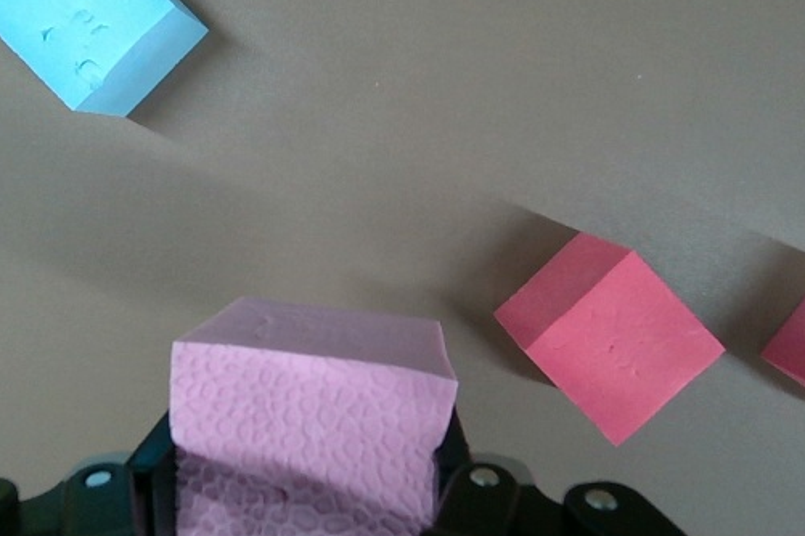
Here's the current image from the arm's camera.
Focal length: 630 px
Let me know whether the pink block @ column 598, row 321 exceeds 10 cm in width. No
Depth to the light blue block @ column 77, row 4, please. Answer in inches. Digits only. 9.8
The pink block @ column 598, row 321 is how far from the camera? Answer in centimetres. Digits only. 25.7
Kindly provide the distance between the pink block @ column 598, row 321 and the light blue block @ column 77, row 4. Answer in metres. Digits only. 0.249
